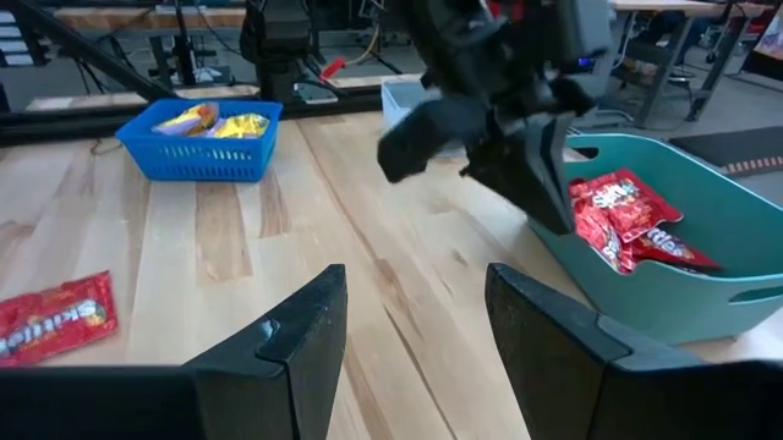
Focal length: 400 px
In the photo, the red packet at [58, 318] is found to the left of the gripper.
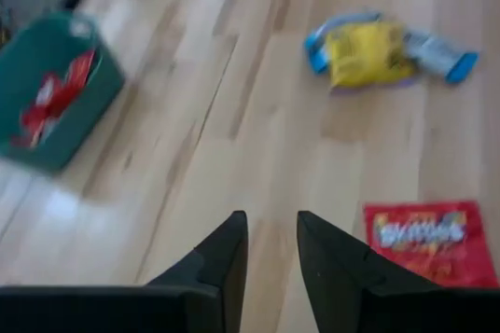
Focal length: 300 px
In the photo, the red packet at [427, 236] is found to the right of the gripper.
